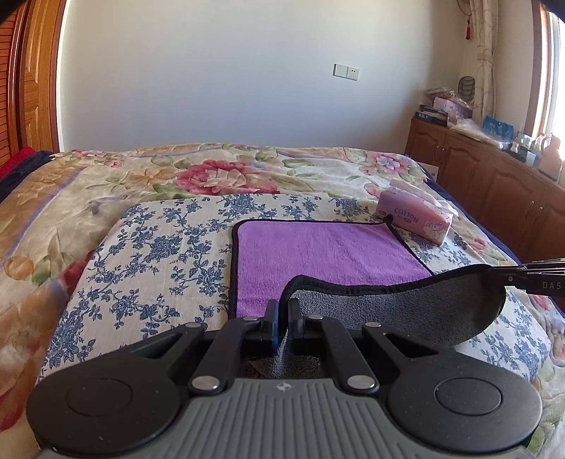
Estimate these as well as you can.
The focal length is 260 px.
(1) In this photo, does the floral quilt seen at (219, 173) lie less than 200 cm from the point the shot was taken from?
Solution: yes
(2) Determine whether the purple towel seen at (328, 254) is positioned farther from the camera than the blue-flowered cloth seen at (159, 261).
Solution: yes
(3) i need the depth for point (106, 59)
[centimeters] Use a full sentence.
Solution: The estimated depth of point (106, 59) from the camera is 102.4 cm.
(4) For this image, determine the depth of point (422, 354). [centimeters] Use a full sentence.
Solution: Relative to the camera, point (422, 354) sits at a depth of 7.3 cm.
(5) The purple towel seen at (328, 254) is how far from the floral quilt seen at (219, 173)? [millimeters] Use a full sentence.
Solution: The distance from the floral quilt seen at (219, 173) to the purple towel seen at (328, 254) is 448 mm.
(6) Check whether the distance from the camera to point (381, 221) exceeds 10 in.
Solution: yes
